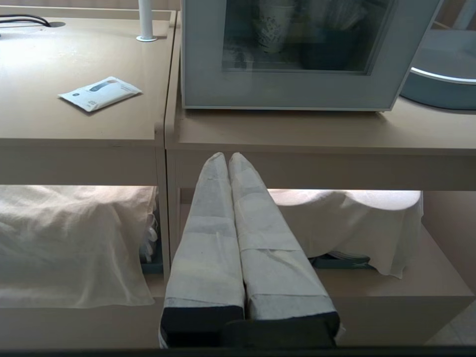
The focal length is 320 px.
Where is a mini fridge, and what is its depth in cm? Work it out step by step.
Pixel: (288, 91)
Edge pixels: (182, 55), (413, 55)
Span in pixels = 413 - 182 = 231 px
Real span ~ 37.3 cm
Depth = focal length * real span / span in pixels = 320 * 37.3 / 231 = 51.7 cm
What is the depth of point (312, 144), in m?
0.52
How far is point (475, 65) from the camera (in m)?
0.81
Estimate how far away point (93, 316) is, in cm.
90.0
